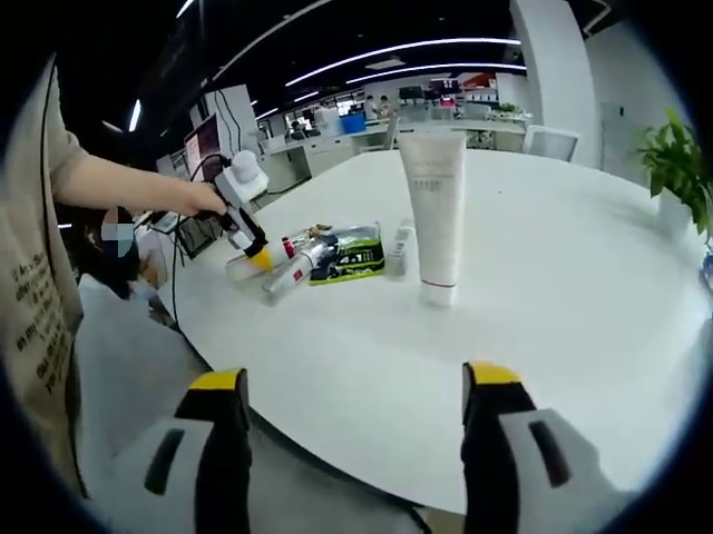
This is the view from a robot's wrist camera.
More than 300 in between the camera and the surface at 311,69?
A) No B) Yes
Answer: A
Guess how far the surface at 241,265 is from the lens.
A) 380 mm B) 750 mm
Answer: A
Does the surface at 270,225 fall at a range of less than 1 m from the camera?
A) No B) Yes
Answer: B
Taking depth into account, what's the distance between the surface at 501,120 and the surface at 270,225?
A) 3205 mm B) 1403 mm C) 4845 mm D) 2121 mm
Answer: C
